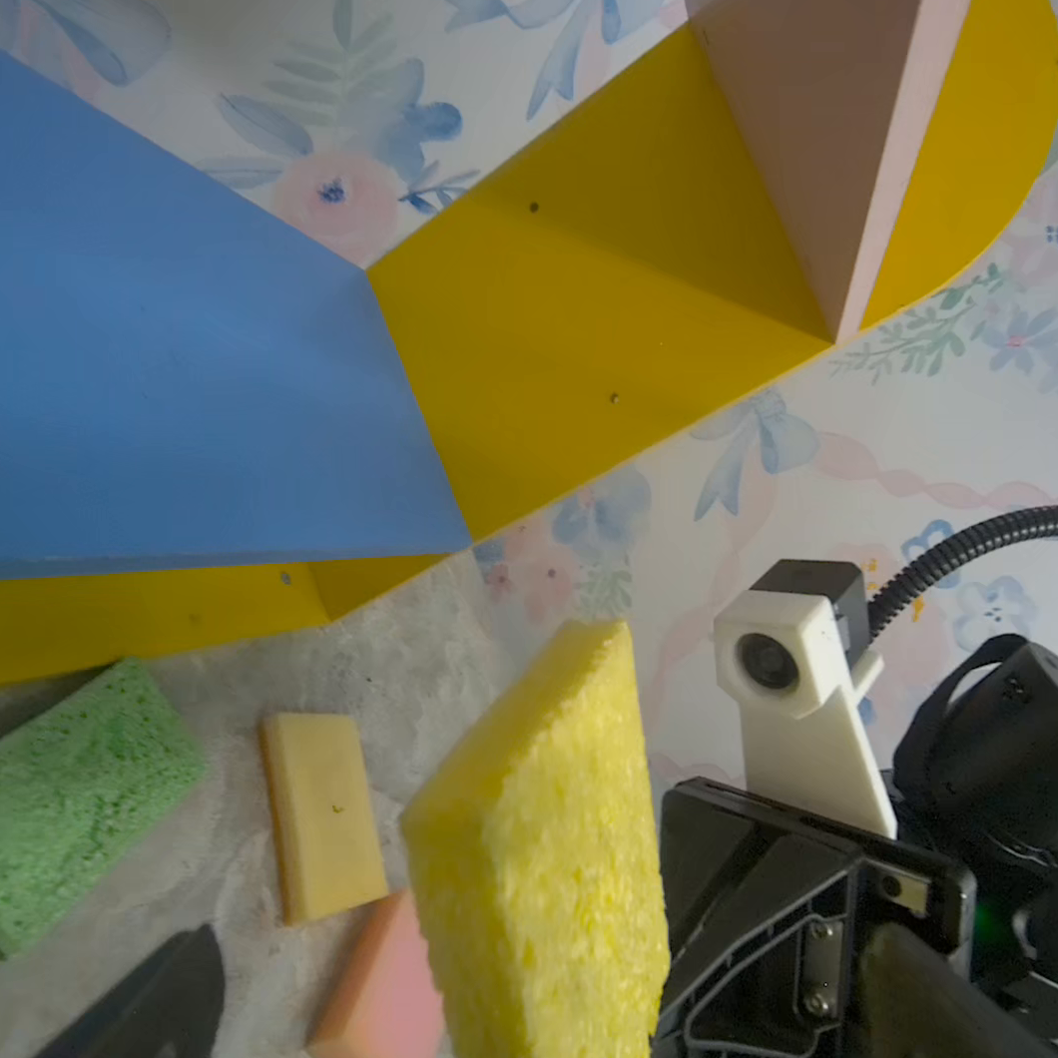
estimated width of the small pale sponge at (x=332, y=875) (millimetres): 65
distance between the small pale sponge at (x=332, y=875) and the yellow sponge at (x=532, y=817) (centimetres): 35.2
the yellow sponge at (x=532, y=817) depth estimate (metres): 0.104
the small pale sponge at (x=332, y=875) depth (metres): 0.406
